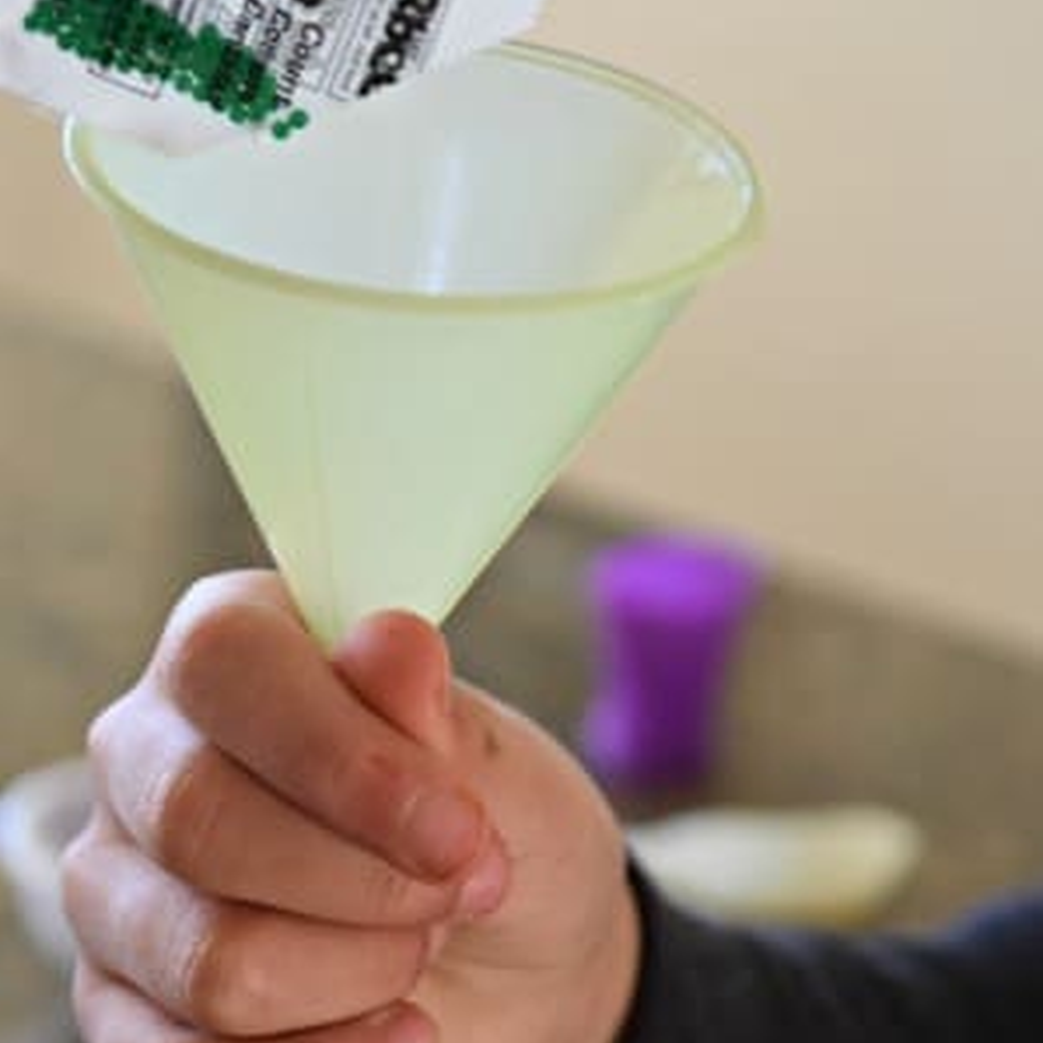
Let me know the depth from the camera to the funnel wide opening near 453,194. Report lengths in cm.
54.4
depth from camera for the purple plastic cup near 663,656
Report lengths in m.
0.897
